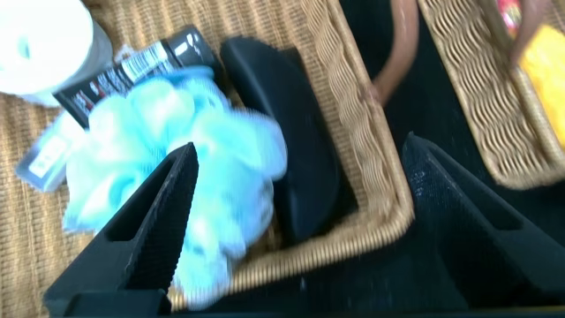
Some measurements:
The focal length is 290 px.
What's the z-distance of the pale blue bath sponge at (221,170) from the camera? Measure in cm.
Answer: Roughly 16.4 cm.
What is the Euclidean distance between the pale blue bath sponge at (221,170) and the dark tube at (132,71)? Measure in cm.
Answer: Close to 13.2 cm.
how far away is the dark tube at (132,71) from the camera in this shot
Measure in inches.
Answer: I'd say 9.1 in.
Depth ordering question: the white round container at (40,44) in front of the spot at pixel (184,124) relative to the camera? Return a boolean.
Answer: False
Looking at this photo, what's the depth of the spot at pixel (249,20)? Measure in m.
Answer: That's 0.290 m.
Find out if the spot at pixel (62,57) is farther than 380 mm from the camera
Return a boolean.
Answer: False
